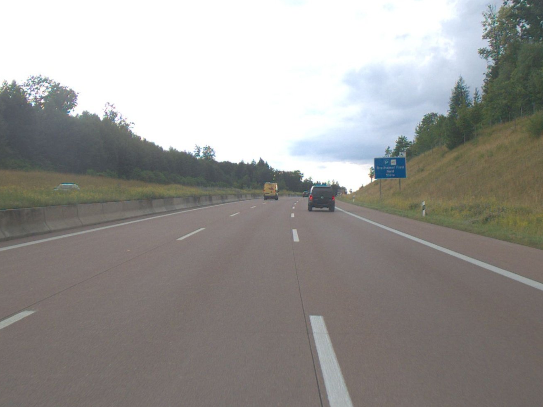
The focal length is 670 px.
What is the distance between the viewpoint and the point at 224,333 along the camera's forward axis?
711 cm

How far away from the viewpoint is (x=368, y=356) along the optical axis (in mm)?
6127

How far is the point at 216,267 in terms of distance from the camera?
13.0 meters

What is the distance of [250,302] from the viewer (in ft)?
29.4

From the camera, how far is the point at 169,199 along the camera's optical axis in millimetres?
45045

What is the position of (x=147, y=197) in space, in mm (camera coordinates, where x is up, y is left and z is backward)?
(359, 7203, -38808)

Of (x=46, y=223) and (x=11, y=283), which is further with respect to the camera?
(x=46, y=223)

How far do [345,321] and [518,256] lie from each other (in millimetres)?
9560

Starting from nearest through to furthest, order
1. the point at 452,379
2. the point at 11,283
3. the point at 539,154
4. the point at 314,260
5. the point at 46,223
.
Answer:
the point at 452,379 → the point at 11,283 → the point at 314,260 → the point at 46,223 → the point at 539,154

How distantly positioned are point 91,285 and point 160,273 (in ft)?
5.44

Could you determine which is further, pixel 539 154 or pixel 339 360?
pixel 539 154

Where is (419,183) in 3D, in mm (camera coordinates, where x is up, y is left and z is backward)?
(2183, -17124, -76814)

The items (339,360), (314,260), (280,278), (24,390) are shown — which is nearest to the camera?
(24,390)

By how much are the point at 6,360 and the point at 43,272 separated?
6.23 meters

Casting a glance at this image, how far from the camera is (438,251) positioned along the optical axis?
1685 centimetres

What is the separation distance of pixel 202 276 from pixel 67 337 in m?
4.79

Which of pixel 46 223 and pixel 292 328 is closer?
pixel 292 328

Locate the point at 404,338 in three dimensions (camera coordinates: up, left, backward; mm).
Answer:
(-1335, -1376, -6915)

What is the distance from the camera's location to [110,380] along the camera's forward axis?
533cm

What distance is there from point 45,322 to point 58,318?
0.29 metres

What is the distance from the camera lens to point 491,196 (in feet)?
124

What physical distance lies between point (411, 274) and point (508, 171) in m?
38.4

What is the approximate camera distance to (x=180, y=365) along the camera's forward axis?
5820 millimetres
